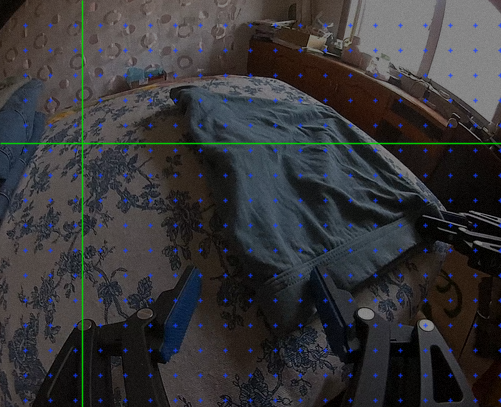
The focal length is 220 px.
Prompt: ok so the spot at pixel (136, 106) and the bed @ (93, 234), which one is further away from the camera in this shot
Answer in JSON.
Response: {"estimate": "spot at pixel (136, 106)"}

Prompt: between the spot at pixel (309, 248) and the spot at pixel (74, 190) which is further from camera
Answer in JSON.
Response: {"estimate": "spot at pixel (74, 190)"}

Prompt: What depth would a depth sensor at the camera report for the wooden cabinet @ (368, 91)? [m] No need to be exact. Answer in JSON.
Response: {"estimate_m": 1.03}

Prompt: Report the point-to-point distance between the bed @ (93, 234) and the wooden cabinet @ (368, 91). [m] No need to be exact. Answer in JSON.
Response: {"estimate_m": 1.37}

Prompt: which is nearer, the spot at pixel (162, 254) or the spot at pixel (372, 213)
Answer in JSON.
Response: {"estimate": "spot at pixel (162, 254)"}

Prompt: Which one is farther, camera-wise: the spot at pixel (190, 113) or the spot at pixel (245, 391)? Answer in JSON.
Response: {"estimate": "spot at pixel (190, 113)"}

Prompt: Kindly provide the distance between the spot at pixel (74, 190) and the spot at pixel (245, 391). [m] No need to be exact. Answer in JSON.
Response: {"estimate_m": 0.21}

